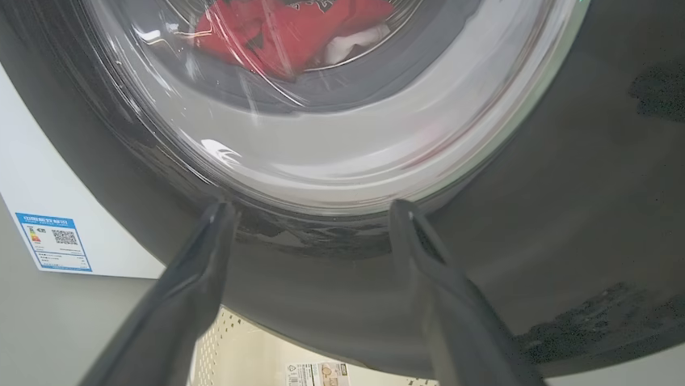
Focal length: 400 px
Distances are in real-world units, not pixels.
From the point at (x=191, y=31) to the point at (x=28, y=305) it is 16.8 inches.
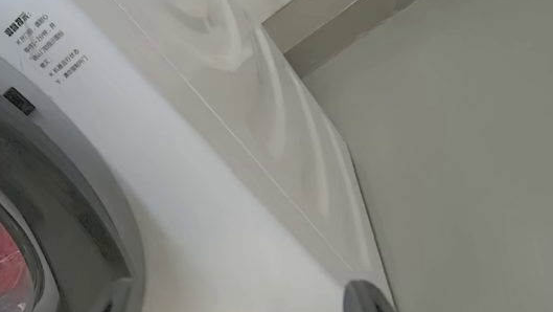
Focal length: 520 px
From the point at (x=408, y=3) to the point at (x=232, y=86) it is 27.4 inches.
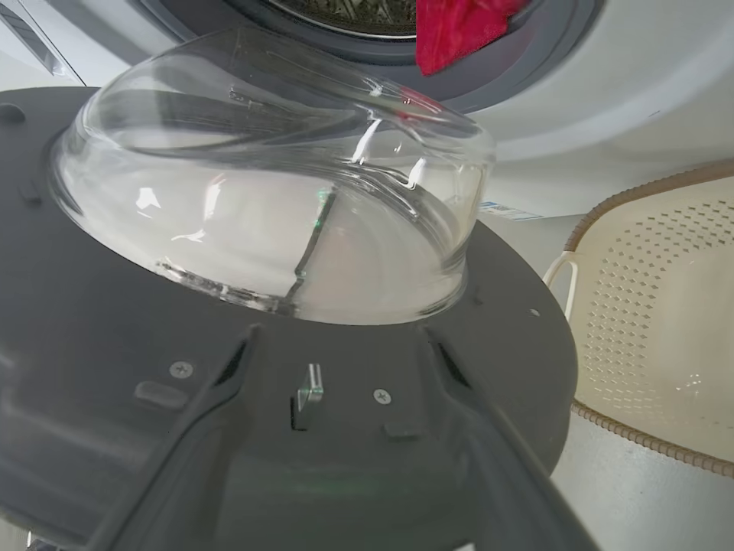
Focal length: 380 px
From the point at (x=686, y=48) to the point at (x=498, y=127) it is 6.4 inches.
